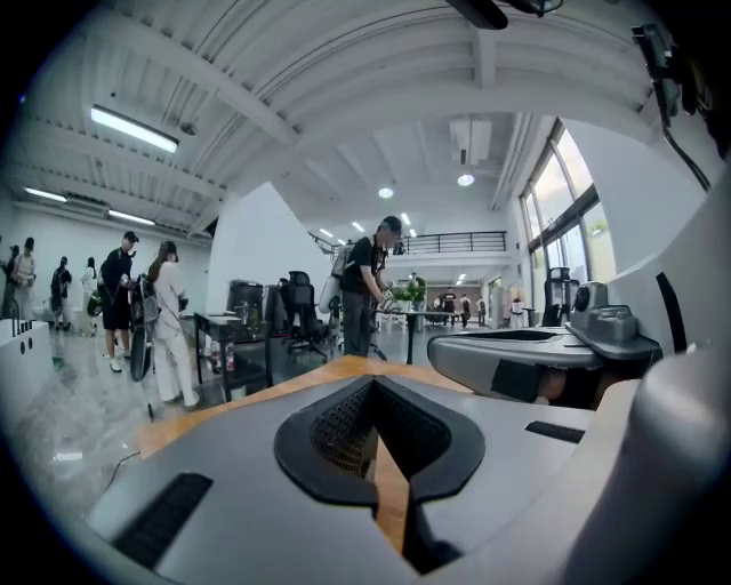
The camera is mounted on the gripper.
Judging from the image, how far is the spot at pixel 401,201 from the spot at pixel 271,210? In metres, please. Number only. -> 4.94
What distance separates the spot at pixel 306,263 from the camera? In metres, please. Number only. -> 4.76
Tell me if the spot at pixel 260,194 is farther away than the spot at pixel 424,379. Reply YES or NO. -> YES
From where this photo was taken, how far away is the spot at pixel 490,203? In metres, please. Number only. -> 5.25
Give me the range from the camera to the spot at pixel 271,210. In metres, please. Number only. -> 3.40
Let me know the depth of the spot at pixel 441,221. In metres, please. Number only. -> 6.16
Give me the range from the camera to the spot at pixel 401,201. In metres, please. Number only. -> 6.39
